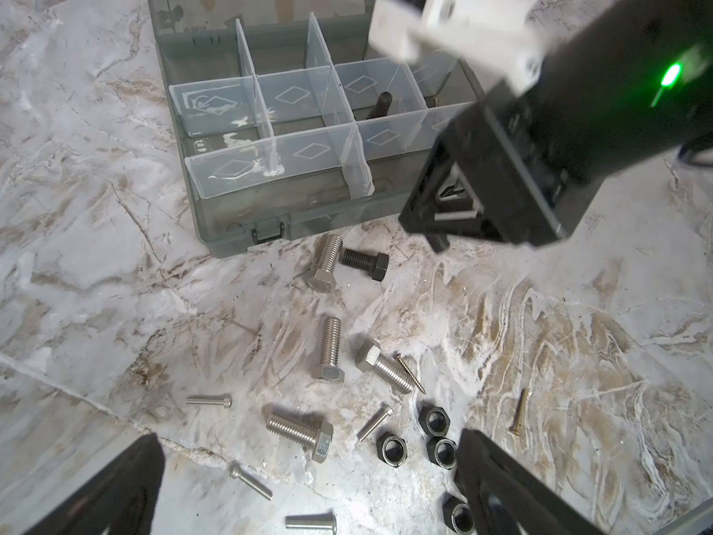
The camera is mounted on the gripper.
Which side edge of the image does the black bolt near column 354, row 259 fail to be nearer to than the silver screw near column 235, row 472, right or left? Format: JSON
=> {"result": "left"}
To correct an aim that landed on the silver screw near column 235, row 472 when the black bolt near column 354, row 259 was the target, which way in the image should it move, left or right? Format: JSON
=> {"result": "right"}
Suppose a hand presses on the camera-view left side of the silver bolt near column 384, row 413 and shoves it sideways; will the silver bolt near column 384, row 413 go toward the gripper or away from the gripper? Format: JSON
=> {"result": "away from the gripper"}
